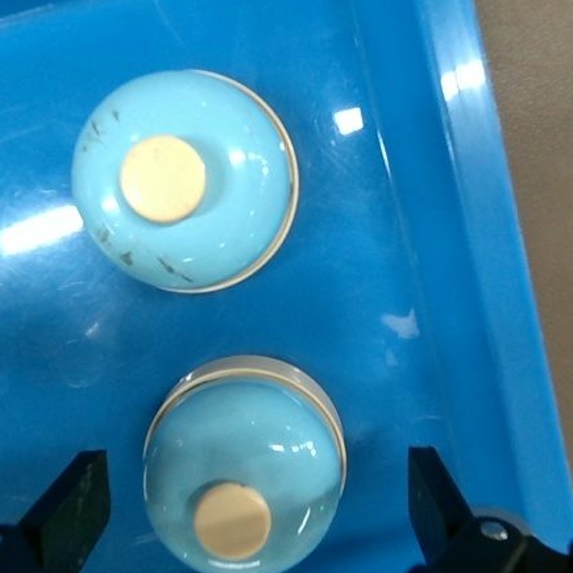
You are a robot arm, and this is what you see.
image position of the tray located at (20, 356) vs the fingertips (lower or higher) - higher
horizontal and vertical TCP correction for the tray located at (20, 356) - left: 7.8 cm / up: 3.1 cm
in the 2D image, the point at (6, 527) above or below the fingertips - below
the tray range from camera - 16.7 cm
